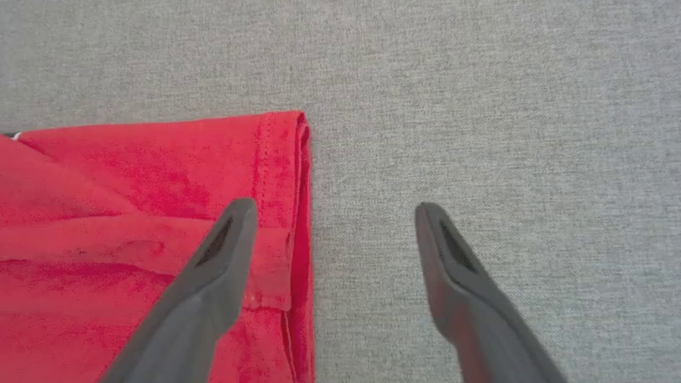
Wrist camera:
What's the distance to the point at (435, 180) from the camera position?

17.0 cm.

camera to the point at (11, 90) distance pls

21.3 cm.

How much extra depth does the point at (30, 204) have over the point at (559, 300)?

2.4 cm.

From the camera's point of view, is the point at (92, 88) or the point at (122, 363) farther away?

The point at (92, 88).

What depth would a depth sensor at the camera report for the point at (168, 363)?

6.5 cm.

What's the length of the vector from the point at (11, 90) to the point at (30, 204)?

7.8 cm.

